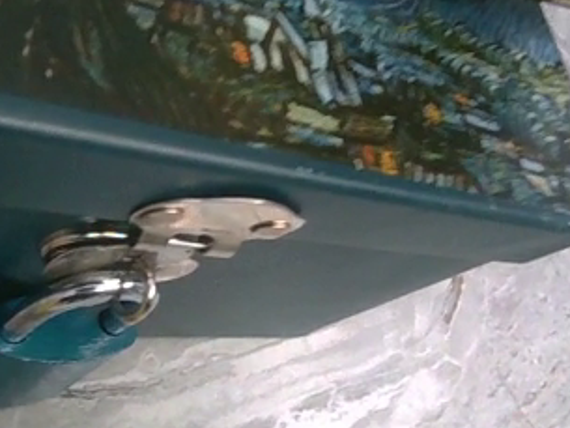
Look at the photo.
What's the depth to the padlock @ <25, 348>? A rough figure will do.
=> around 10 cm
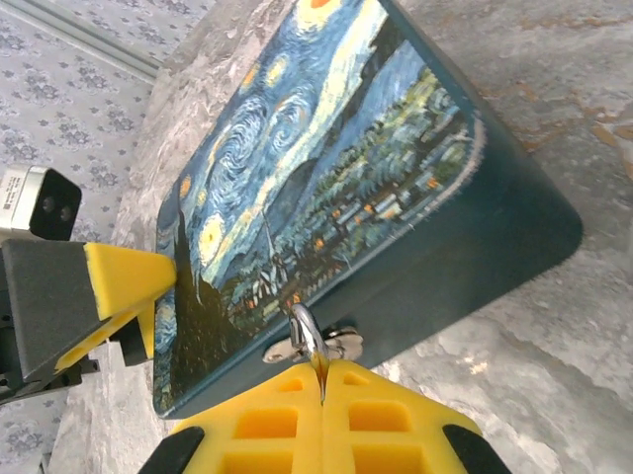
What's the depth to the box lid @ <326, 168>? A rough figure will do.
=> around 12 cm
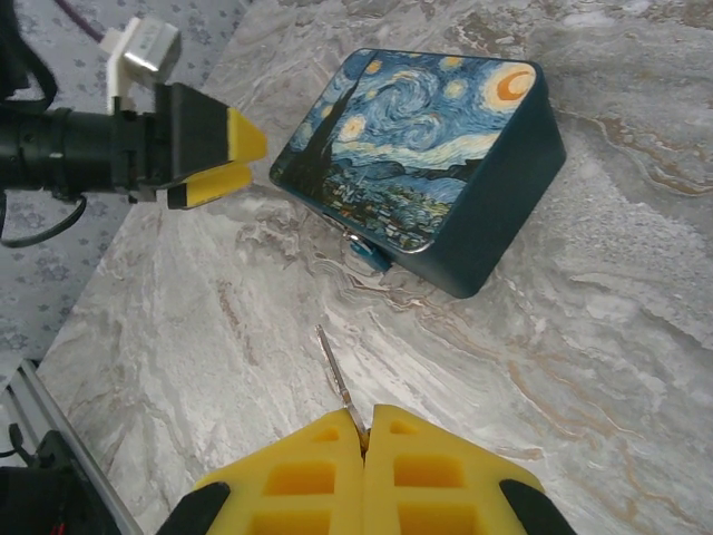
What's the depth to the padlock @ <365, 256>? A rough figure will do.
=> around 32 cm
